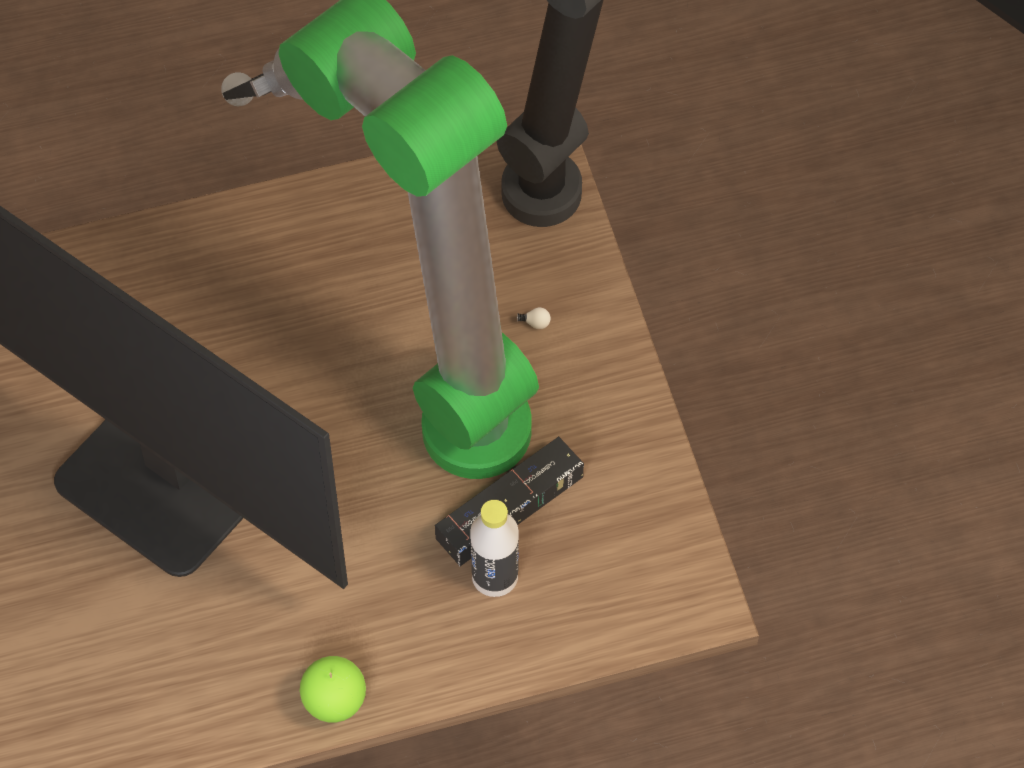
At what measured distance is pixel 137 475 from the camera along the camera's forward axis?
322.1cm

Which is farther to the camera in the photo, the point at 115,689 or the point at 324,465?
the point at 115,689

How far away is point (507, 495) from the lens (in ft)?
10.417

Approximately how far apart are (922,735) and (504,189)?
1068mm

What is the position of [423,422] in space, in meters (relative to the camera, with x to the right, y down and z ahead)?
(-0.108, 0.047, 3.230)

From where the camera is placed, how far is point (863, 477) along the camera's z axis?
405.3 centimetres

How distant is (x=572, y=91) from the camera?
316.7 cm

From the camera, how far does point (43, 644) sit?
312.3 centimetres

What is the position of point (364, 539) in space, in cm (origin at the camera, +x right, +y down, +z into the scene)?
(-17.7, 18.7, 319.0)

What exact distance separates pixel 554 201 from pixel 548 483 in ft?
1.333

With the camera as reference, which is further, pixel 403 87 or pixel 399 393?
pixel 399 393

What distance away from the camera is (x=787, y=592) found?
395.8cm

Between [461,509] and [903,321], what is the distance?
4.106 feet

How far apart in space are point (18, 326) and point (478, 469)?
572 mm

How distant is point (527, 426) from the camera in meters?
3.226

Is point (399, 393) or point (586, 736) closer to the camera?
point (399, 393)

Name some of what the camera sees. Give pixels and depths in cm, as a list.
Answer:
- monitor [164, 420]: 302.1 cm
- box [515, 494]: 317.6 cm

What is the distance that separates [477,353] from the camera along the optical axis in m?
3.041
